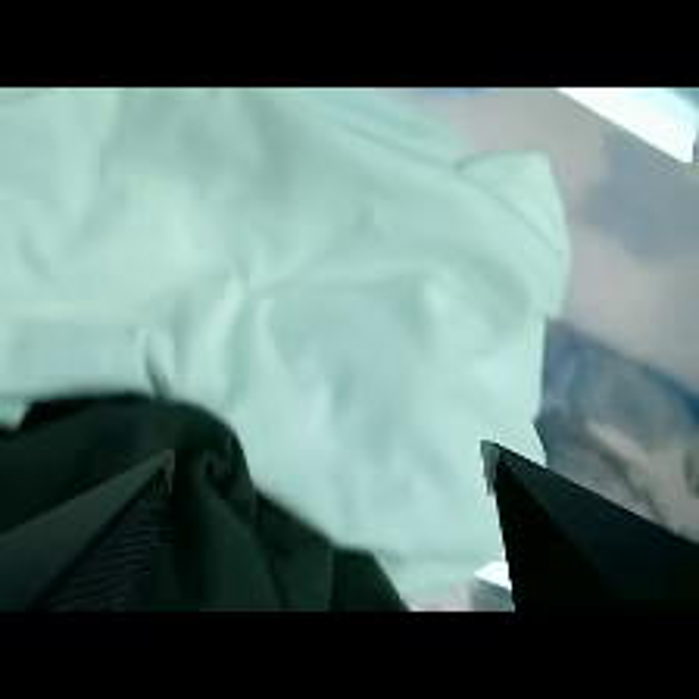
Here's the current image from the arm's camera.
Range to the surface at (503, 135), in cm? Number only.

41.0

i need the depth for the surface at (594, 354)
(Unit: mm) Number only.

400

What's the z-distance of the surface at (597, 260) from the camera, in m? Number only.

0.414

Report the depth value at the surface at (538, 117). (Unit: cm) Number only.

41.9

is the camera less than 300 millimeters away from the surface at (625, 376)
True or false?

false

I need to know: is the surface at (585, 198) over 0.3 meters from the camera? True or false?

true

